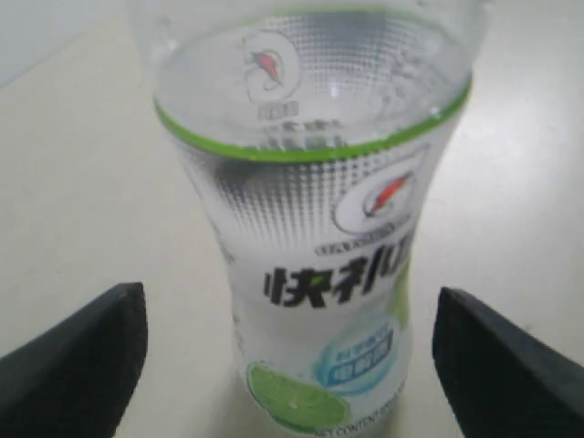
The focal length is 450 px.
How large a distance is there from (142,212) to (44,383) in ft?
0.711

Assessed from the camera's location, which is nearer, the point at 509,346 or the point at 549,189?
the point at 509,346

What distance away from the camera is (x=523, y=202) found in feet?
0.799

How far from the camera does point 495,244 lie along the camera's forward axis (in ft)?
0.742

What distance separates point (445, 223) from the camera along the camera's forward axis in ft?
0.792

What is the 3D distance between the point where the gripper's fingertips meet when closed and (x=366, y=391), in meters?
0.061

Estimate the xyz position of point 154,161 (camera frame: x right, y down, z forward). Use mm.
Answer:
(-96, -27, 321)

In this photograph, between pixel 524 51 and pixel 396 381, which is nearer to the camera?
pixel 396 381

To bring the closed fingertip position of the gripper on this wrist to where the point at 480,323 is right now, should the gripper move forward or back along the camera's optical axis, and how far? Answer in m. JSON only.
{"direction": "back", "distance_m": 0.024}

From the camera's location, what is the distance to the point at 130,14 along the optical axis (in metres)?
0.529

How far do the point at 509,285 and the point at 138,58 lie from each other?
1.268ft

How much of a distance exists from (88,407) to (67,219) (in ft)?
0.729

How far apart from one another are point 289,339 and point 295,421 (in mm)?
42

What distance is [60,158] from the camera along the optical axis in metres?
0.336

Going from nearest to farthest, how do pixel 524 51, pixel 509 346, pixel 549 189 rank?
pixel 509 346
pixel 549 189
pixel 524 51

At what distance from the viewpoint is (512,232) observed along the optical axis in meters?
0.230

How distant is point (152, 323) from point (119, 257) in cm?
5.0

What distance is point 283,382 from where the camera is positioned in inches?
6.13

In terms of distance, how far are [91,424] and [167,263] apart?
0.539 feet

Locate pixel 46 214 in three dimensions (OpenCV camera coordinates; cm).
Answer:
(-15.7, 1.0, 29.1)

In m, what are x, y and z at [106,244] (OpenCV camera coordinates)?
(-0.108, 0.027, 0.265)

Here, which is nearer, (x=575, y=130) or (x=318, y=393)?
(x=318, y=393)

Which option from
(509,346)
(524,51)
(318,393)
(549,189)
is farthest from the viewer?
(524,51)

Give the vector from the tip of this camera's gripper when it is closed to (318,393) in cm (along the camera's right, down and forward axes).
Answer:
(0.8, 3.5, 3.4)

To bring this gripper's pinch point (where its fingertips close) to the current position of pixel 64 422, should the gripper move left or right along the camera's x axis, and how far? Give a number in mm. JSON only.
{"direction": "left", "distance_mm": 41}

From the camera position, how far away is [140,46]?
44.8cm

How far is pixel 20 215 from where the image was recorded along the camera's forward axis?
0.966 feet
